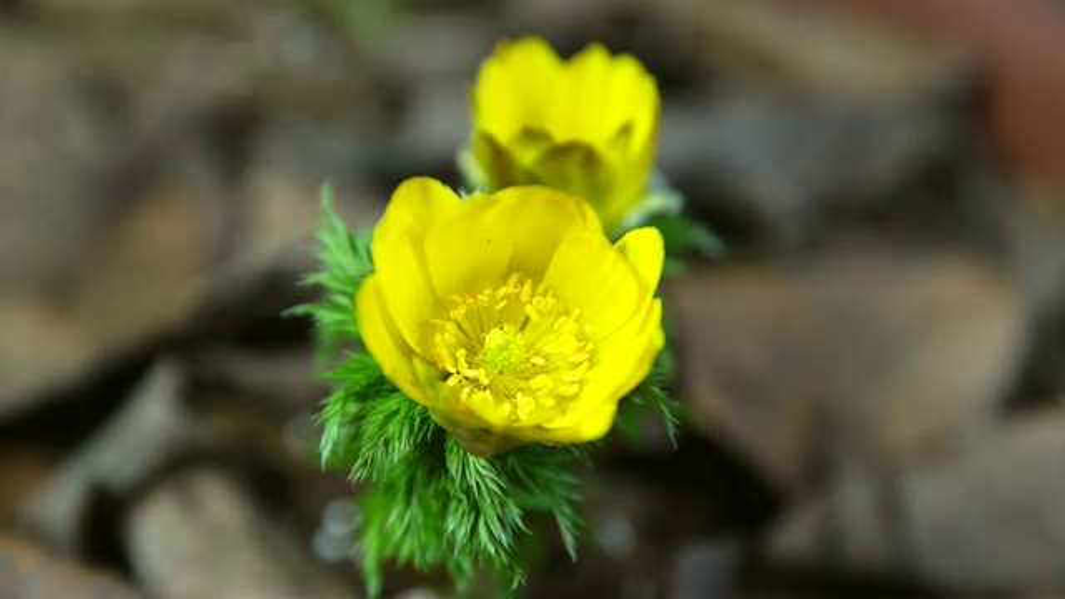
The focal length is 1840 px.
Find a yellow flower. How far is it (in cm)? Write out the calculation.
Location: (511, 311)
Edges: (375, 268), (654, 358)
Span in the image = √((654 − 375)² + (358 − 268)²) = 293 px
Physical span ≈ 3.3 cm
Distance from the camera = focal length × physical span ÷ span in the image = 1840 × 3.3 ÷ 293 = 20.7 cm
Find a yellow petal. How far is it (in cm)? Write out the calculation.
Location: (503, 237)
Edges: (428, 263), (589, 207)
Span in the image = √((589 − 428)² + (263 − 207)²) = 170 px
Physical span ≈ 1.9 cm
Distance from the camera = focal length × physical span ÷ span in the image = 1840 × 1.9 ÷ 170 = 20.6 cm
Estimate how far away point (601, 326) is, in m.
0.208
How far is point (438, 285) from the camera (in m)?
0.207
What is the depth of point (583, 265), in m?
0.207
